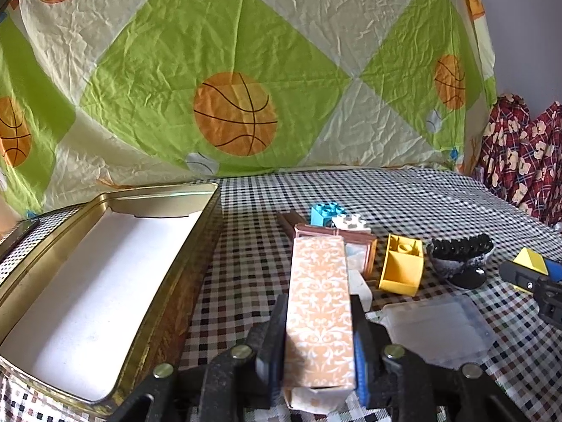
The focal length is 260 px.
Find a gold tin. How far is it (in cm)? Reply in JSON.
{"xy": [161, 335], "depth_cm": 12.2}
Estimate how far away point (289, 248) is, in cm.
27.9
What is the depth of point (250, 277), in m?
0.228
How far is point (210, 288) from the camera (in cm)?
21.1
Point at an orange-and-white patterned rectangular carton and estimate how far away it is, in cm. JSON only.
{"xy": [319, 340], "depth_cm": 8.9}
